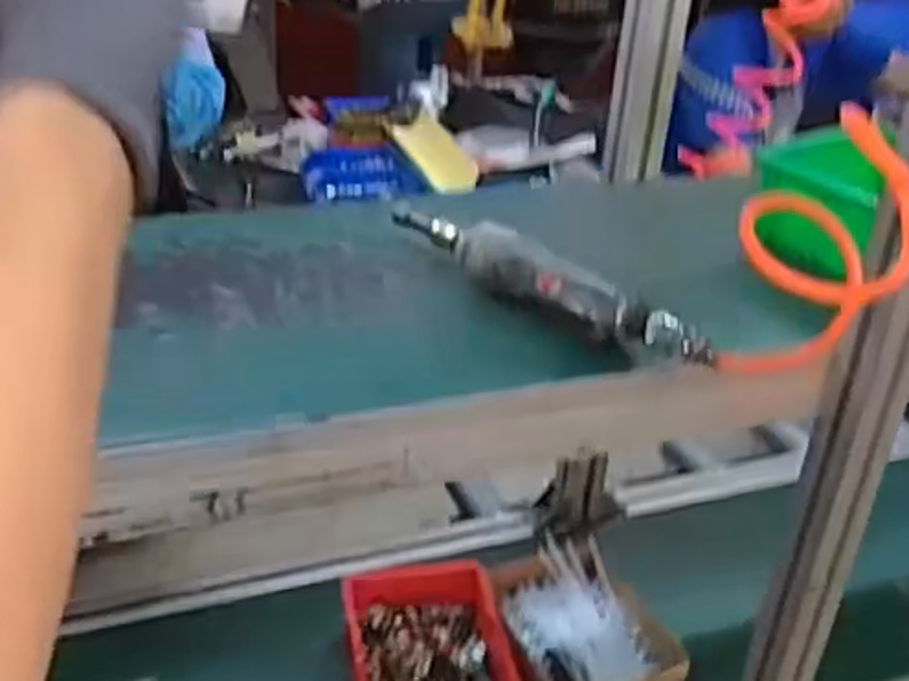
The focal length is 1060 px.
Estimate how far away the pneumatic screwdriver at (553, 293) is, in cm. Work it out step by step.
Opposite edges: (408, 210), (706, 366)
True size across the view ≈ 22.4 cm
Size in the image = √((706 − 408)² + (366 − 210)²) = 336 px
Distance from the camera = focal length × true size / size in the image = 1060 × 22.4 / 336 = 70.7 cm
